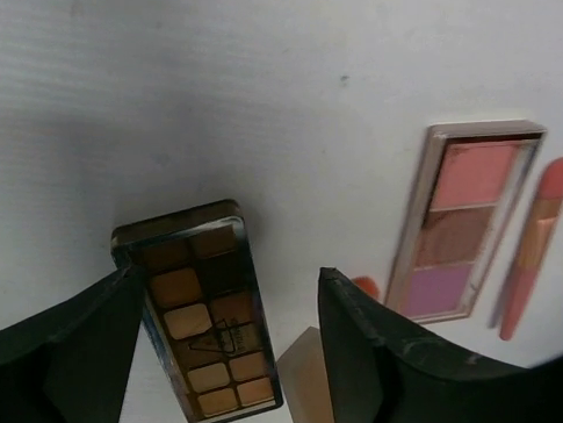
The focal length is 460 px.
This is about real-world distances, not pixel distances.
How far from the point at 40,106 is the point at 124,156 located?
0.031m

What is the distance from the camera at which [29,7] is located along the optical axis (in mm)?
127

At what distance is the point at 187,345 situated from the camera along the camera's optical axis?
0.200m

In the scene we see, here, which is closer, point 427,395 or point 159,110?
point 427,395

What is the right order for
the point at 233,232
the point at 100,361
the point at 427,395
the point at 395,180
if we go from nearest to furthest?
the point at 427,395 → the point at 100,361 → the point at 233,232 → the point at 395,180

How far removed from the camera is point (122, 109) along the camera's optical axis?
150mm

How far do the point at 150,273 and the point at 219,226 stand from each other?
0.034m

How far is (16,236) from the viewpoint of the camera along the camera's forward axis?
163mm

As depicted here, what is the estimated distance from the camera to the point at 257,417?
10.31 inches

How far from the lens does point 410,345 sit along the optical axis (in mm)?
84

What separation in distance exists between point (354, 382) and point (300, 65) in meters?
0.105

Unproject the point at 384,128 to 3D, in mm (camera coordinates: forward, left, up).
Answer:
(180, -40, 32)

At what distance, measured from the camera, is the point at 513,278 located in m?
0.245

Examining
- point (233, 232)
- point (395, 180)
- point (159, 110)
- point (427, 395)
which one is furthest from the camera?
point (395, 180)

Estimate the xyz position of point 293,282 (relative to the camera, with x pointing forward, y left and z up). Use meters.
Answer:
(0.211, -0.005, -0.033)

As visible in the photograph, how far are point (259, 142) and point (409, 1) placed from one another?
0.068 metres

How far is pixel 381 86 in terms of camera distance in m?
0.170

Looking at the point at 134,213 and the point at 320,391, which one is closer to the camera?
the point at 134,213

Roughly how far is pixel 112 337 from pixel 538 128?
0.178 metres

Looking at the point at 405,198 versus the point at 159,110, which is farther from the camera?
the point at 405,198

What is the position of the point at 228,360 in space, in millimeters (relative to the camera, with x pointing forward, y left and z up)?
(211, 25, -70)

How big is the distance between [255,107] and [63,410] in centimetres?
11.4

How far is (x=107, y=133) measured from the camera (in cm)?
15.2
